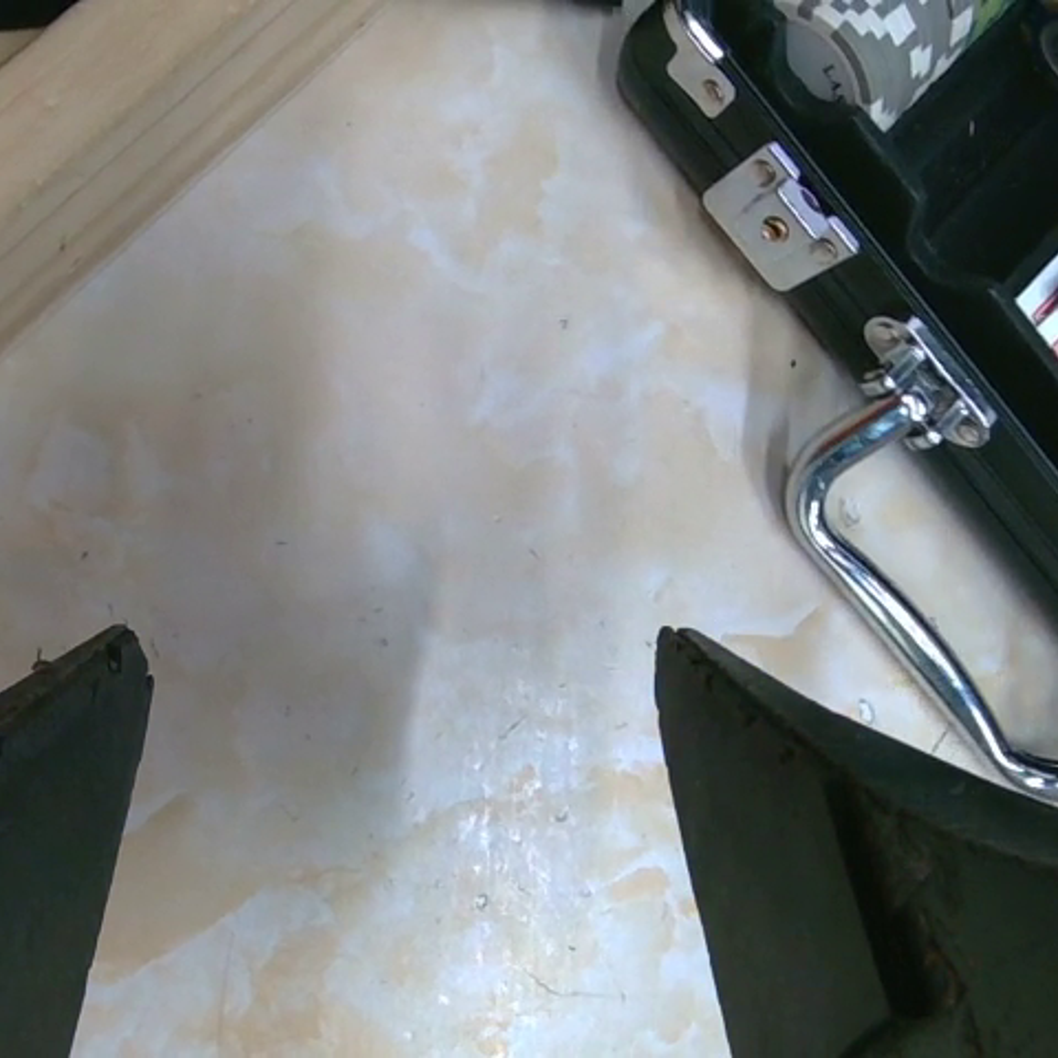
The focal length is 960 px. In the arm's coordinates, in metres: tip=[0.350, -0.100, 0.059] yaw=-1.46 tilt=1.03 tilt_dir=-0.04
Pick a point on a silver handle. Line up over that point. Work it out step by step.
Silver handle: at (891, 607)
Going straight down, the gripper lands at: (345, 654)
Gap right in the picture ≈ 0.131 m
Gap up in the picture ≈ 0.012 m
Picture right, in the arm's axes = (cos(yaw), sin(yaw)) = (cos(-1.46), sin(-1.46)) = (0.111, -0.994)
Picture up, in the arm's axes = (-sin(yaw), cos(yaw)) = (0.994, 0.111)
Move = gap right × picture right + gap up × picture up = 0.131 × (0.111, -0.994) + 0.012 × (0.994, 0.111) = (0.026, -0.129) m
Goal = tip + move = (0.350, -0.100) + (0.026, -0.129) = (0.376, -0.229) m
Distance to move = √(0.026² + (-0.129)²) = 0.132 m
Already lined up (within 0.02 m)? 0.132 ≥ 0.02, so no
